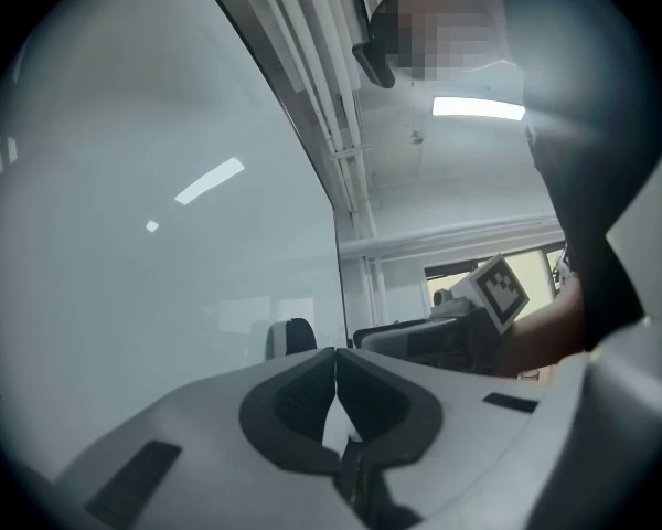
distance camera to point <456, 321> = 13 cm.
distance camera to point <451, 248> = 212 cm.
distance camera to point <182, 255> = 10 cm.
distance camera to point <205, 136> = 12 cm.
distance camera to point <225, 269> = 14 cm.
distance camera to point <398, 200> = 233 cm.
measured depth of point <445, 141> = 177 cm.
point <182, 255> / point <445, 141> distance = 298 cm.
